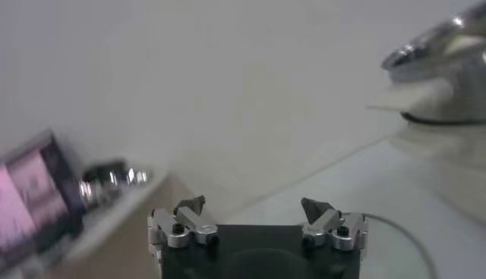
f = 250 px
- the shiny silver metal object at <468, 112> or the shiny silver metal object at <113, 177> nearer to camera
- The shiny silver metal object at <468, 112>
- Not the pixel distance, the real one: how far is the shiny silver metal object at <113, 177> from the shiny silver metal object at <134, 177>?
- Approximately 51 millimeters
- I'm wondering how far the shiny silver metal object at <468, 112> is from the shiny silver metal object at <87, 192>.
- Approximately 782 millimeters
